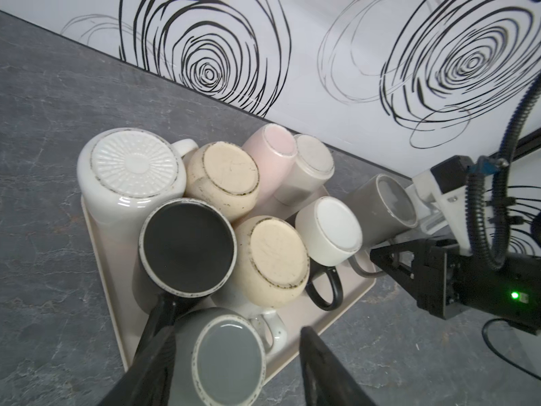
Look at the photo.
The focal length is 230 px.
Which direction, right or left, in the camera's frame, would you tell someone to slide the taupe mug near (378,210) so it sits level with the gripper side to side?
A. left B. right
A

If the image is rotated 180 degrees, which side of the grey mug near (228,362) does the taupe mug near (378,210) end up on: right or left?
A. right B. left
B

